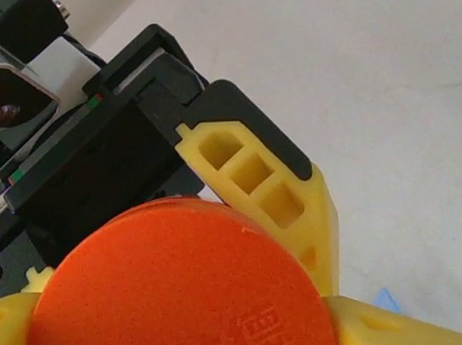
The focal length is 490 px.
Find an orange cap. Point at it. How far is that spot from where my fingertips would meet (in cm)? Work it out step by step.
Where the fingertips would meet: at (183, 319), depth ≈ 9.4 cm
Orange cap: at (180, 328), depth ≈ 7.4 cm
Forward = object depth - fingertip depth = 7.4 - 9.4 = -2.0 cm
Right of the fingertips ≈ -0.1 cm
Down from the fingertips ≈ -0.6 cm
Total distance = √(forward² + right² + down²) = √((-2.0)² + (-0.1)² + (-0.6)²) = 2.1 cm
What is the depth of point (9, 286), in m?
0.14
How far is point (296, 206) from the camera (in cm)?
13.8
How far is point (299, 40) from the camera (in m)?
0.48
